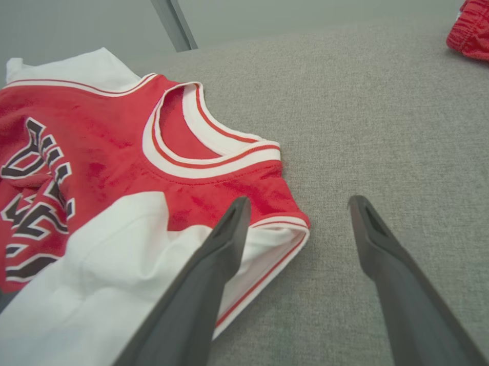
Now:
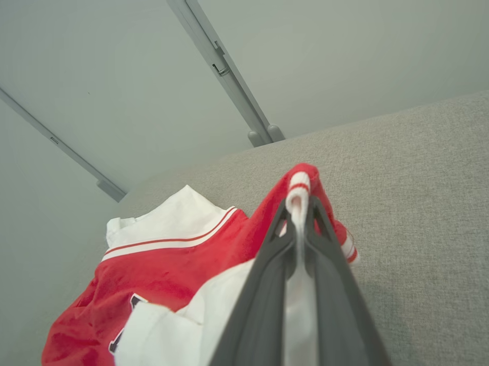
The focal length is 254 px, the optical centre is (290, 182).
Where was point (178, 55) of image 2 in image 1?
out of view
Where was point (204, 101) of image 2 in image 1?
[130, 16]
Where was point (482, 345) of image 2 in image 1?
[351, 122]
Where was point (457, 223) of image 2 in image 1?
[348, 70]
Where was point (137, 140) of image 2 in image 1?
[41, 56]
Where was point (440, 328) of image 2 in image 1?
[324, 118]
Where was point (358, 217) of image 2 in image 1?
[274, 73]
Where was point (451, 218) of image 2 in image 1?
[344, 67]
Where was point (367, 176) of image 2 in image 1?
[286, 52]
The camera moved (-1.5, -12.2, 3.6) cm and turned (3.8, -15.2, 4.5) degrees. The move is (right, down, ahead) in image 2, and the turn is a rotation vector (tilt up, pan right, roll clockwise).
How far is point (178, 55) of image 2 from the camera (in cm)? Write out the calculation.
In image 1: out of view, so can't triangulate
Estimated depth ≈ 61.8 cm
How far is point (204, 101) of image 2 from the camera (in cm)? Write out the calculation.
In image 1: (130, 16)
Lens distortion: too large to triangulate
Estimated depth ≈ 70.4 cm
